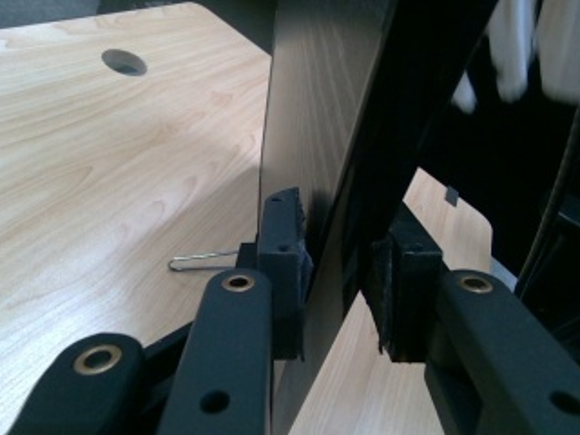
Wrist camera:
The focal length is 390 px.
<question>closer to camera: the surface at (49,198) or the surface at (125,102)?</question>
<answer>the surface at (49,198)</answer>
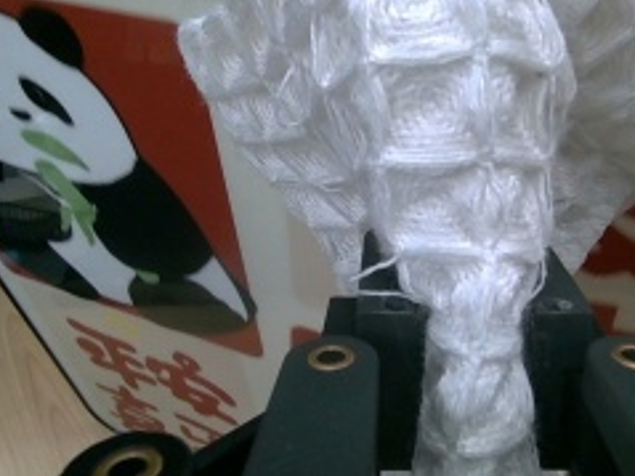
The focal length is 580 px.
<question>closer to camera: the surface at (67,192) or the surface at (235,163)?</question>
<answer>the surface at (235,163)</answer>
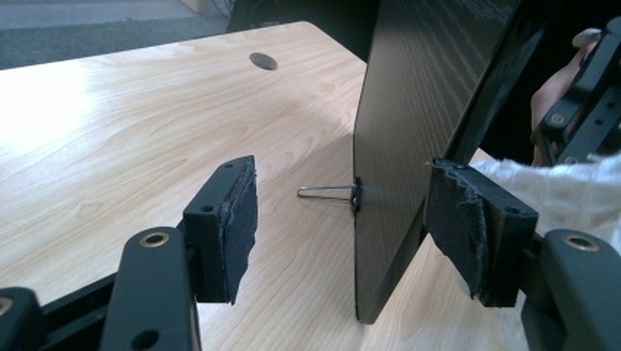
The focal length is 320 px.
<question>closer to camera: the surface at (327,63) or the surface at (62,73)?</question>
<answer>the surface at (62,73)</answer>
